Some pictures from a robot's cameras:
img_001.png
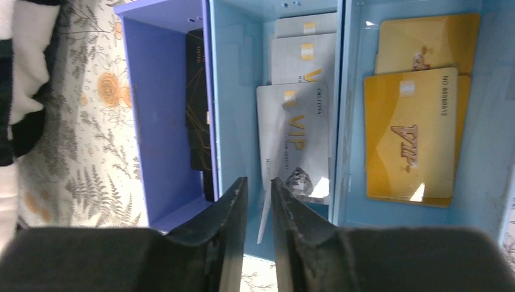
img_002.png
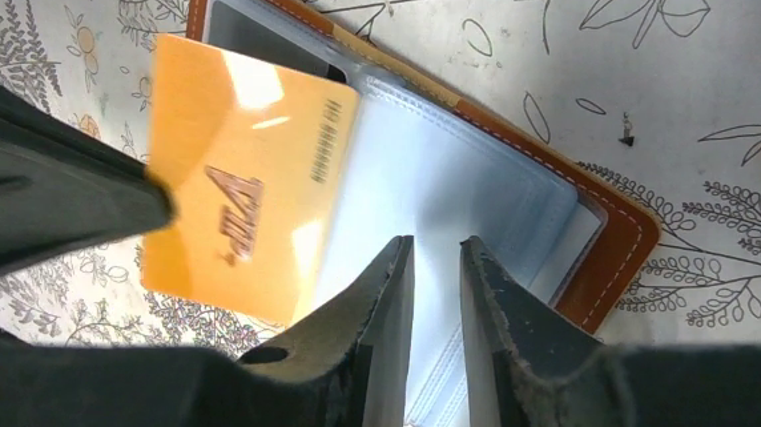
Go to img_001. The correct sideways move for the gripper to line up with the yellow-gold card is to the right.
